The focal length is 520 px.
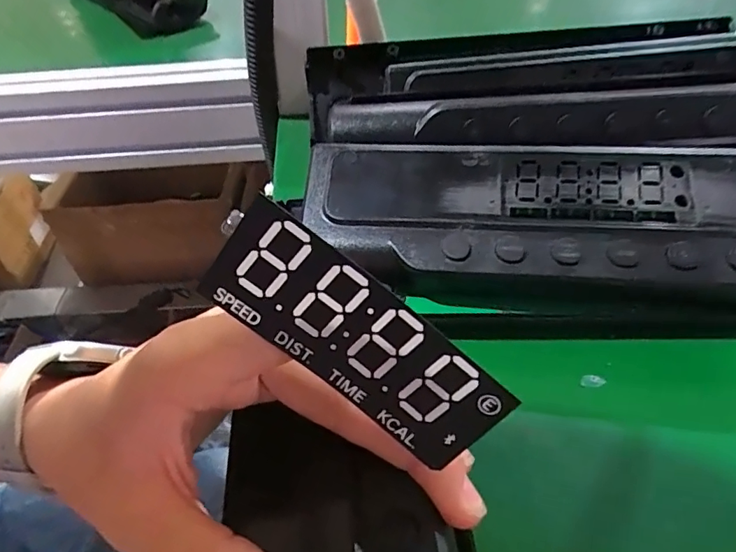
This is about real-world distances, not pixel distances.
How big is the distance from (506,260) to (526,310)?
2.4 cm

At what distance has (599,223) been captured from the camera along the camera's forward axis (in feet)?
0.703

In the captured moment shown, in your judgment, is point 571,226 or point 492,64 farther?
point 492,64

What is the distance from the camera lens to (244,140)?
1.484 feet

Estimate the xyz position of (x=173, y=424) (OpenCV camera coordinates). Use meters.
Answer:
(-0.053, 0.040, 0.139)

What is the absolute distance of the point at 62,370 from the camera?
19.5 cm

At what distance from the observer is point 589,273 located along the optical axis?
20.8 centimetres

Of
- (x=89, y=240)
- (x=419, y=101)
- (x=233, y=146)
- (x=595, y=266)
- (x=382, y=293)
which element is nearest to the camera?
(x=382, y=293)

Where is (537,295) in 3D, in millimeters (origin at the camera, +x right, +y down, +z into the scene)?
(69, 8, 214)

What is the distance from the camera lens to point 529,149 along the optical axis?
233mm

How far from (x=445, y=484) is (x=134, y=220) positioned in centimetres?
109.1

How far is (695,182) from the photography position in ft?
0.708

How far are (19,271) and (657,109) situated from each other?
1563 millimetres

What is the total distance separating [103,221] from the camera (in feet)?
3.532

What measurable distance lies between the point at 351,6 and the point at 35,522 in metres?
0.438

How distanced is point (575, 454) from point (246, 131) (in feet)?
1.199

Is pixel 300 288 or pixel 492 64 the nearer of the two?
pixel 300 288

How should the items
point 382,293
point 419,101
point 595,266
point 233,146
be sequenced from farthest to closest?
1. point 233,146
2. point 419,101
3. point 595,266
4. point 382,293

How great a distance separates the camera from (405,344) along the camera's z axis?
0.123 meters

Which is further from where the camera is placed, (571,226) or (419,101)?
(419,101)

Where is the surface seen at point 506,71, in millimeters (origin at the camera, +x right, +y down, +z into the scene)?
(73, -108, 276)

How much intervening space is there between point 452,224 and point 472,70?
10.5cm

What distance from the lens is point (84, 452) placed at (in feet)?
0.486
